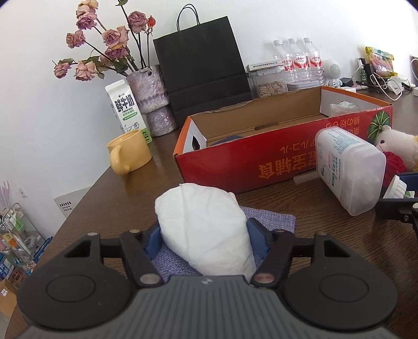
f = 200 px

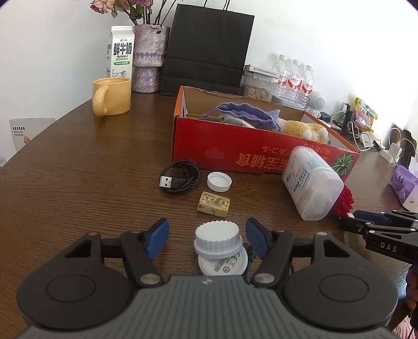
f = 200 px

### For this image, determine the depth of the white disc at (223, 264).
Approx. 13.7 centimeters

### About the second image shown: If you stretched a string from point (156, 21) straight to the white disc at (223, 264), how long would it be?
Approx. 65.2 centimeters

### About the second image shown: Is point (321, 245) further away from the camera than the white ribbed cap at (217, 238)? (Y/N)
N

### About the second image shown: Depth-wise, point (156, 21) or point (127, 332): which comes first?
Point (127, 332)

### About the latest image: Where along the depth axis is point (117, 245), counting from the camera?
Approx. 8.7 centimeters

